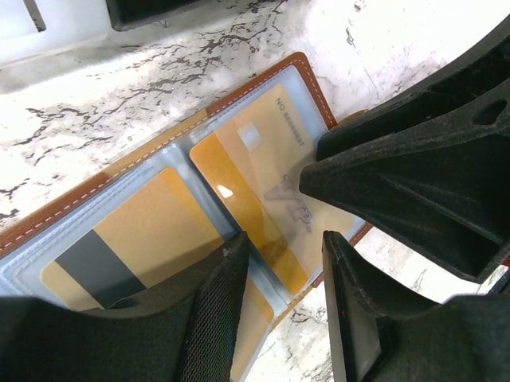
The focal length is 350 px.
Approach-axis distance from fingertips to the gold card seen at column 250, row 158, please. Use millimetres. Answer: 25 millimetres
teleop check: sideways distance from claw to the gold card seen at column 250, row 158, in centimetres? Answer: 1.4 centimetres to the left
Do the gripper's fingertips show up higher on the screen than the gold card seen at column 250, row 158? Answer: no
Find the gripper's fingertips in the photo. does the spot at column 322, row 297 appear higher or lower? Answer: lower
